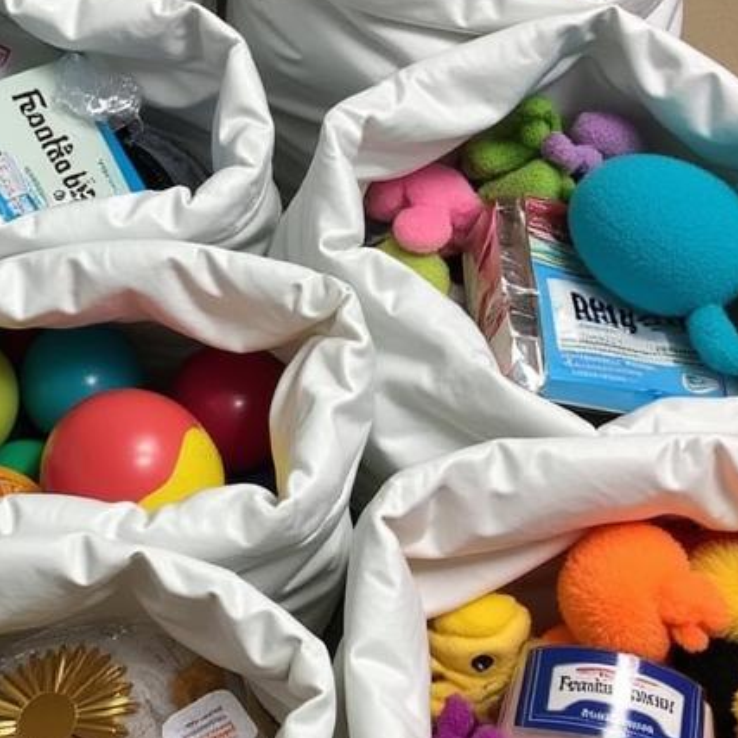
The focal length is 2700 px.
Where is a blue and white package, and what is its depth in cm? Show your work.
Location: (571, 320)
Edges: (472, 242), (719, 398)
Apparent size = √((719 − 472)² + (398 − 242)²) = 292 px
True size ≈ 20.7 cm
Distance = focal length × true size / apparent size = 2700 × 20.7 / 292 = 191.4 cm
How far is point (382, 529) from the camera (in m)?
1.721
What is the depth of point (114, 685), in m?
1.741
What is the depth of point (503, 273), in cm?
193.5
